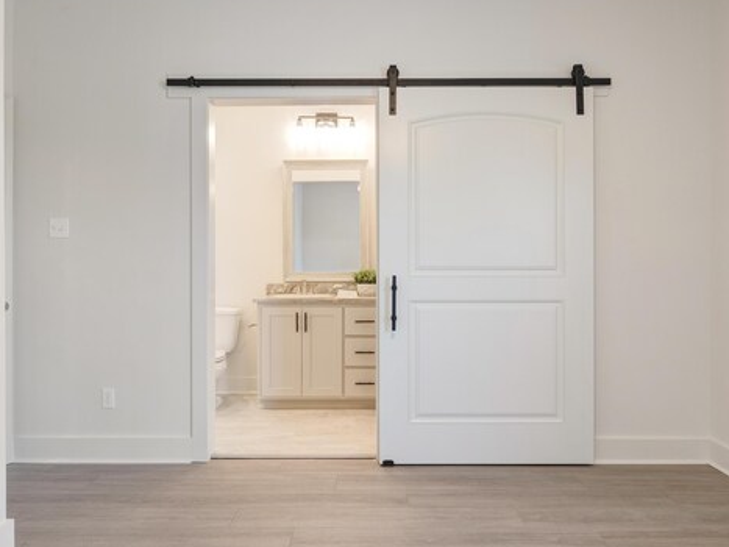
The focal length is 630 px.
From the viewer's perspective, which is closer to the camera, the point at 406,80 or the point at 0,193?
the point at 0,193

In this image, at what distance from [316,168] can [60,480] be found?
320cm

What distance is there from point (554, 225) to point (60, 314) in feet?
9.06

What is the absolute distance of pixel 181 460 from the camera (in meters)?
3.44

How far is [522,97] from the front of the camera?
11.3 ft

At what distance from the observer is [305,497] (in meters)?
2.84

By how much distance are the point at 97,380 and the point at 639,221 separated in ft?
10.2

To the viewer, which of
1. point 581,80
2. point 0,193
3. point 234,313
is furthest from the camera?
point 234,313

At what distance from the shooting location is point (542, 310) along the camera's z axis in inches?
135

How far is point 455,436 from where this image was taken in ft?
11.1

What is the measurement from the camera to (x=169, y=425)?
3.46 metres

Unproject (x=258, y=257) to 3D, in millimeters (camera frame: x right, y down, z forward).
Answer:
(-921, -139, 5444)

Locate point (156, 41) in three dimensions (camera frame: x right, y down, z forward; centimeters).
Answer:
(-115, -128, 350)

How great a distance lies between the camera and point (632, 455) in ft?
11.2

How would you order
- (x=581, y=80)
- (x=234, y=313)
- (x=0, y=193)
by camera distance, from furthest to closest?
1. (x=234, y=313)
2. (x=581, y=80)
3. (x=0, y=193)

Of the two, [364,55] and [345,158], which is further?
[345,158]

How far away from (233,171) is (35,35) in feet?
6.98

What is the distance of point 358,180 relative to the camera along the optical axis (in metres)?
5.37

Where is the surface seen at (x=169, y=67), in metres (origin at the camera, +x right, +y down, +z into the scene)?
(-1.08, -1.13, 3.49)

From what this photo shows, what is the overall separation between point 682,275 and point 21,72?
380 centimetres

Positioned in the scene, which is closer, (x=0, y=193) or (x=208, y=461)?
(x=0, y=193)

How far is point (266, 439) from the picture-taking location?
12.9 ft

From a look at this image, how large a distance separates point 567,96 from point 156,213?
2325 mm
